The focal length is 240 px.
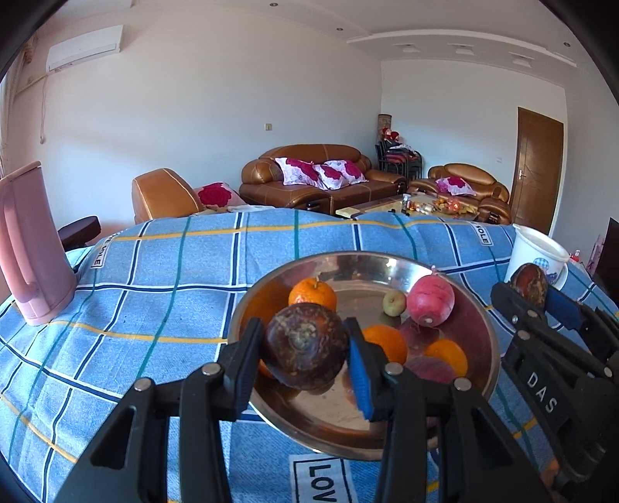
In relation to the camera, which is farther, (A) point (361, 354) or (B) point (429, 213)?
(B) point (429, 213)

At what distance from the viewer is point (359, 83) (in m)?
3.106

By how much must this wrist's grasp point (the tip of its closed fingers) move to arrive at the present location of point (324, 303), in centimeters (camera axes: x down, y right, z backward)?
(0.1, 2.0, -8.3)

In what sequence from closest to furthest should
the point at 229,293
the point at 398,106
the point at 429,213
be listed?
the point at 229,293 → the point at 429,213 → the point at 398,106

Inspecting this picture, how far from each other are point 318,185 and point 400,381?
2443mm

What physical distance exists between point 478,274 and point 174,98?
2634 millimetres

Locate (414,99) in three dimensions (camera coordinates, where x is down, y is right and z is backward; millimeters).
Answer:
(-2969, 2018, -3141)

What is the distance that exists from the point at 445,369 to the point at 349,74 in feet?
14.012

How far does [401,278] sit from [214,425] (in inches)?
10.15

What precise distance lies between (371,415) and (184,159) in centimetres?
255.4

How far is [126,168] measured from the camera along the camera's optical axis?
5.368 ft

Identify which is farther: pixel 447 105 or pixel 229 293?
pixel 447 105

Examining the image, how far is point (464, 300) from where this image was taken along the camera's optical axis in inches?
7.91

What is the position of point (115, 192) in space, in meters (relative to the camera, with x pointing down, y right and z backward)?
(-0.682, -1.776, -1.641)

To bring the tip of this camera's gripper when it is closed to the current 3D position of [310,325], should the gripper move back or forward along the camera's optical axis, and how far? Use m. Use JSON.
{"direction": "back", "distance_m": 0.028}

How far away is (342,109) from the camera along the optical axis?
10.127 ft

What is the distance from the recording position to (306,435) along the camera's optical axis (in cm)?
10.4

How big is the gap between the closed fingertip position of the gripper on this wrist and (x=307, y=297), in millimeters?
85

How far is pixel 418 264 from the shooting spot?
25.5 cm

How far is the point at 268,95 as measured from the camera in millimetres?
2294

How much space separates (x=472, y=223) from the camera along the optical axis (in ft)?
1.090

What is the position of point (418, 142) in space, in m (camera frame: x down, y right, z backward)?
(-2.177, 2.070, -3.454)

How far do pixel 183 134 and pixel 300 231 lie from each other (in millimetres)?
2353

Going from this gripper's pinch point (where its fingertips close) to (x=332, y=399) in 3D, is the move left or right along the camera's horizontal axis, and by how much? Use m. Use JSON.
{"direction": "right", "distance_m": 0.023}

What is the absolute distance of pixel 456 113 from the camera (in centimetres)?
271.6

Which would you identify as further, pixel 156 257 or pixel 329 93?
pixel 329 93

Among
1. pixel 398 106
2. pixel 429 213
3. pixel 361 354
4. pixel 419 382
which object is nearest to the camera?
pixel 419 382
